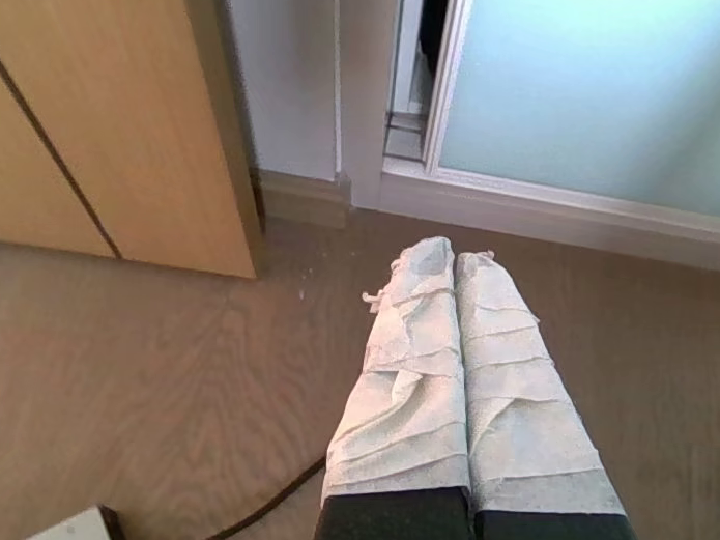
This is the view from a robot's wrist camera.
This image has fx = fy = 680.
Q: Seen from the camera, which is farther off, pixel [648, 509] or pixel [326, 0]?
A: pixel [648, 509]
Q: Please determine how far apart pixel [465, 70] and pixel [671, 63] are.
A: 6.9in
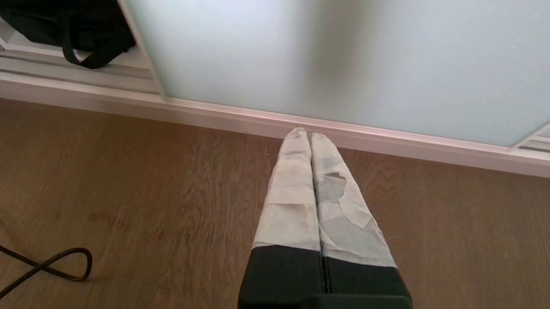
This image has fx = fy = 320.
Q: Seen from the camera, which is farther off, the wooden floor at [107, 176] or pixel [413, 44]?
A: the wooden floor at [107, 176]
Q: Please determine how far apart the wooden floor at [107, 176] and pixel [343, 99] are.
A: 21.6in
